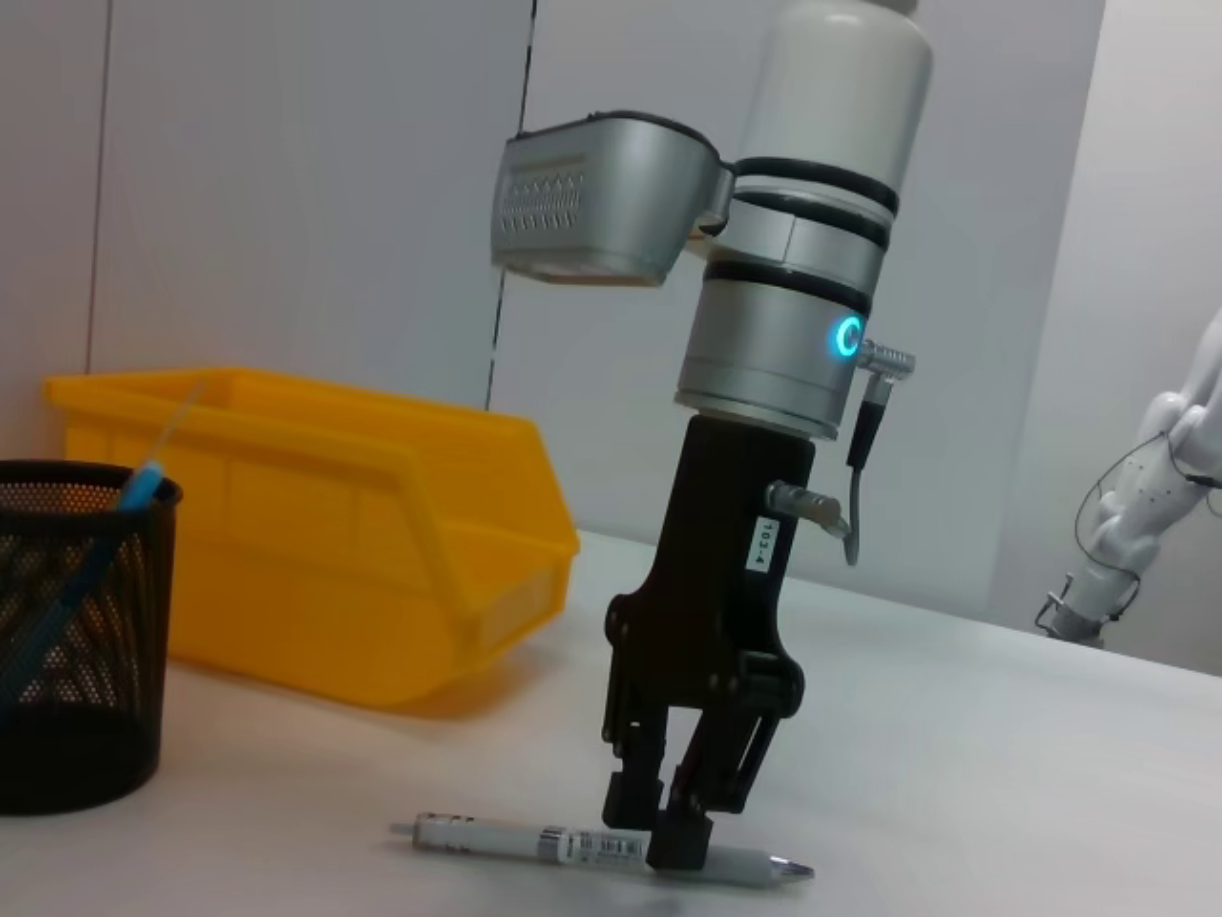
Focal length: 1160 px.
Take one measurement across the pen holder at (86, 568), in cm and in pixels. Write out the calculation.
Physical span ≈ 12.6 cm
Opposite edges: (90, 465), (90, 805)
Span in the image = 805 − 465 = 340 px
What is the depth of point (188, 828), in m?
0.396
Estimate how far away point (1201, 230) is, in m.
2.307
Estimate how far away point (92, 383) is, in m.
0.546
